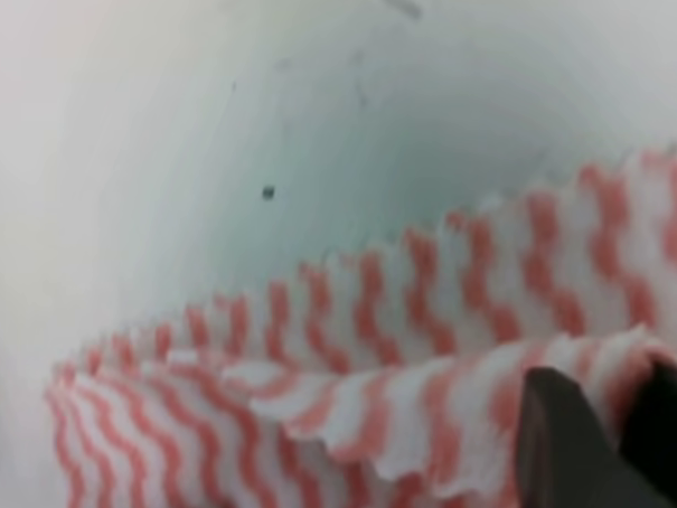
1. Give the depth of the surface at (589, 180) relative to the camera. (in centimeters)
15.9 cm
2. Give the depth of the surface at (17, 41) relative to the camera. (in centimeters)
25.4 cm
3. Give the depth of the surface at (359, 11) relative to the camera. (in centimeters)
18.9 cm
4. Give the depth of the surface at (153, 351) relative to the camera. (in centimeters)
19.7 cm
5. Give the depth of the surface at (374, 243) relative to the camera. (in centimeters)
18.3 cm
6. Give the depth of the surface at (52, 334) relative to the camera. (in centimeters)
23.7 cm
